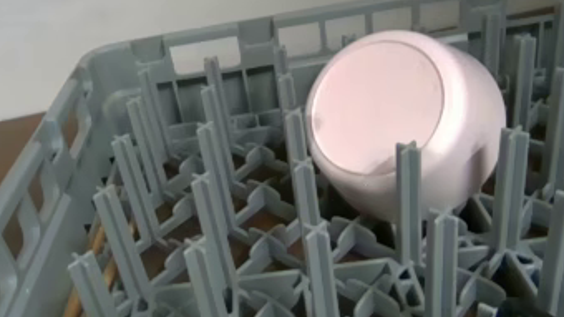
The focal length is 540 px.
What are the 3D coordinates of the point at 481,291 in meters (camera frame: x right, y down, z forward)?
(0.104, 0.070, 0.302)

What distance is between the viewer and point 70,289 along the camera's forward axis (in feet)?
1.068

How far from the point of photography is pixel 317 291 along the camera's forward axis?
25.2 cm

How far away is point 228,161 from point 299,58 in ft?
0.430

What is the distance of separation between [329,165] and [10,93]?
44.2 centimetres

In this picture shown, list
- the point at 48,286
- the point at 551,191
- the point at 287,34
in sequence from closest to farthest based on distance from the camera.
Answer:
the point at 48,286, the point at 551,191, the point at 287,34

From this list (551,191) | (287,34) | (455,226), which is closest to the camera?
(455,226)

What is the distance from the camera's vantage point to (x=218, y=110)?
42.7cm

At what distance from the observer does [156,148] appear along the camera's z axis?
432 millimetres

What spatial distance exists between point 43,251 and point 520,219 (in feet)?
0.890

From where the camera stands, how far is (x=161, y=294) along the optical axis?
0.321 meters

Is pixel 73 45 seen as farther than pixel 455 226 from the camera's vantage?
Yes

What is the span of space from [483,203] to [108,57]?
0.317 metres

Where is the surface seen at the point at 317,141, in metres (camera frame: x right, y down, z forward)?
(0.021, -0.011, 0.332)

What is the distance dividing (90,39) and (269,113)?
24.4cm

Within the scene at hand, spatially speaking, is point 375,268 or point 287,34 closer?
point 375,268

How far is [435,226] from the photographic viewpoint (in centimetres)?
24.5

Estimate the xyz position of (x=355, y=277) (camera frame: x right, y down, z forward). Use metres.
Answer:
(0.042, 0.069, 0.323)

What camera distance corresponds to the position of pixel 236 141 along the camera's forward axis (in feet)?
1.504

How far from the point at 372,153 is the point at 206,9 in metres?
0.344

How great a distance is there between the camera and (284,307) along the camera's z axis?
30.4cm

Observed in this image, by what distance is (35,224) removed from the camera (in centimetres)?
30.6
